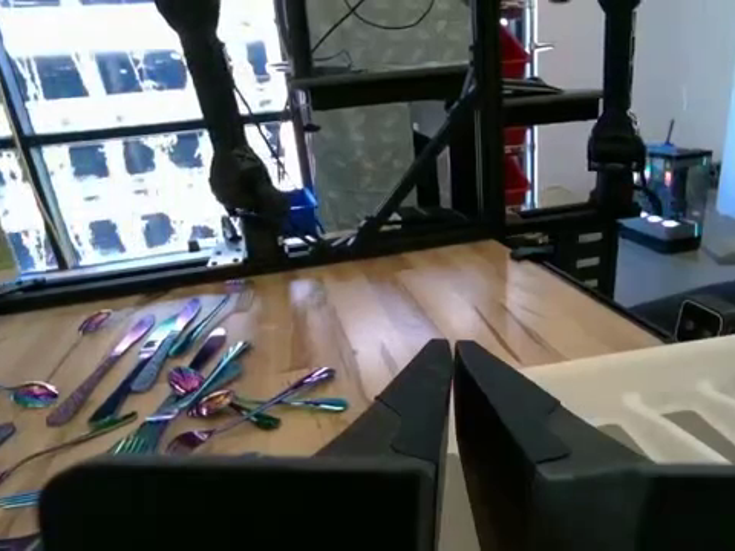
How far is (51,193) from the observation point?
2570 millimetres

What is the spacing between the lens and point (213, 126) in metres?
0.671

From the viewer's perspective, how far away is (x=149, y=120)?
2484 millimetres

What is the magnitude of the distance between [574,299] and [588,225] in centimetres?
34.8

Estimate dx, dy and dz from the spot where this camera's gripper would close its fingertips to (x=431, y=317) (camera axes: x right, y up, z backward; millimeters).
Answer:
(54, -27, -446)

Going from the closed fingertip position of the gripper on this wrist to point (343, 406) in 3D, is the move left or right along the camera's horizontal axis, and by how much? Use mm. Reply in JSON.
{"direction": "left", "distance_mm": 38}

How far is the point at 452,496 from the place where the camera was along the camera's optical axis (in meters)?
0.303

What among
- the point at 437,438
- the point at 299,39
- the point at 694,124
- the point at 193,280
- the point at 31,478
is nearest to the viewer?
the point at 437,438

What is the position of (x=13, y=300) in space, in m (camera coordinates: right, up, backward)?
(-0.476, -0.035, -0.702)

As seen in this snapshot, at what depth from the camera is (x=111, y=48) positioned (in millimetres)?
2411

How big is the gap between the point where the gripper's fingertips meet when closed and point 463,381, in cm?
2.0

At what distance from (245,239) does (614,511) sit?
0.736 meters

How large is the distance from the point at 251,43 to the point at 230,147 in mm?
1908

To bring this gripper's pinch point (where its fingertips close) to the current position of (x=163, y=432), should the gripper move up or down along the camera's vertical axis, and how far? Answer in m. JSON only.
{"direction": "down", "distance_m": 0.105}

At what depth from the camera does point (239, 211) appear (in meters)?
0.726

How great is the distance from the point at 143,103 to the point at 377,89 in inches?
63.86

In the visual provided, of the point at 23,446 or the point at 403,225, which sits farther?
the point at 403,225

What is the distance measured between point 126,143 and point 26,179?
522mm

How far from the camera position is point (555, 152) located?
8.835ft

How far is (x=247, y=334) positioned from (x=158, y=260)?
0.300 meters

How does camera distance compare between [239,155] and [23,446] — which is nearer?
[23,446]

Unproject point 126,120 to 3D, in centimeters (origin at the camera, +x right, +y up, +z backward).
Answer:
(-115.7, 74.9, -248.0)

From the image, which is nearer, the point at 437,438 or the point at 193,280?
the point at 437,438

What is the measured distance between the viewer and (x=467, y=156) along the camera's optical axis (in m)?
0.857

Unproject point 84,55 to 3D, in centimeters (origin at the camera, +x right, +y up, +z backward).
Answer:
(-131.2, 102.5, -241.3)

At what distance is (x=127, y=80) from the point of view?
2.459 meters

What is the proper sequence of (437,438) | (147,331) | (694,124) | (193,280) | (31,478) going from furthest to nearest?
(694,124)
(193,280)
(147,331)
(31,478)
(437,438)
